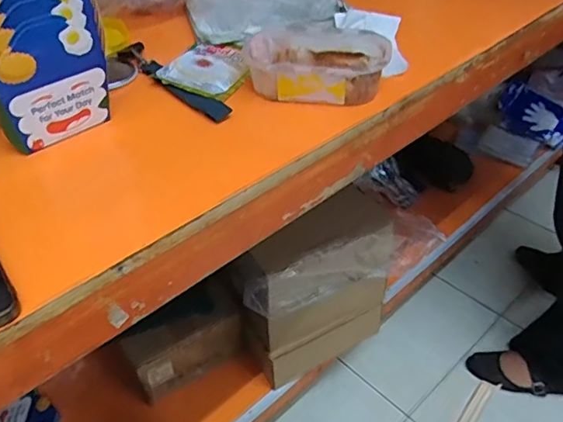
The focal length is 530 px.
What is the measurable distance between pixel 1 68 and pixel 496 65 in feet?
1.882

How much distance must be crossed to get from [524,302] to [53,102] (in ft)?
4.155

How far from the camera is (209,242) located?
449mm

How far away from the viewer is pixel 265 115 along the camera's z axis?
55.0 cm

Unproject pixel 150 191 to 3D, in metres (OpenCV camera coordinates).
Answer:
(-0.135, -0.020, 0.546)

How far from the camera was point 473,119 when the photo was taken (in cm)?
160.3

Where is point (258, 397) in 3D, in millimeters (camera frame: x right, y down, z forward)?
(-46, 385, 1097)

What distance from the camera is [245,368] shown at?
1094mm

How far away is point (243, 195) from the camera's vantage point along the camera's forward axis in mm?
455

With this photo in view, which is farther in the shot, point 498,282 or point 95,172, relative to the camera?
point 498,282

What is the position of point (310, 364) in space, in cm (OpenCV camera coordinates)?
(5.8, 31.0, 107.5)

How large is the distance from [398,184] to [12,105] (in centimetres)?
108.6

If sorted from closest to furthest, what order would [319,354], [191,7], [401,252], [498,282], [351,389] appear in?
[191,7] < [401,252] < [319,354] < [351,389] < [498,282]

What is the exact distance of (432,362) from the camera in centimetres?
129.3

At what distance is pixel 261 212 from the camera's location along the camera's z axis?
18.74 inches

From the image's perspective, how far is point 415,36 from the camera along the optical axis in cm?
115.9

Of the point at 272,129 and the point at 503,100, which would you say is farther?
the point at 503,100

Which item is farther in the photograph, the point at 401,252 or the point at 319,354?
the point at 319,354

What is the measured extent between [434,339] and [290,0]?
37.61 inches

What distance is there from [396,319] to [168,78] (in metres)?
1.035

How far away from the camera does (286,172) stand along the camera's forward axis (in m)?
0.482

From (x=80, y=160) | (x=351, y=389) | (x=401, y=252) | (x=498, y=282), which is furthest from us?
(x=498, y=282)

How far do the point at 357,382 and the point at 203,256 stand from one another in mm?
916
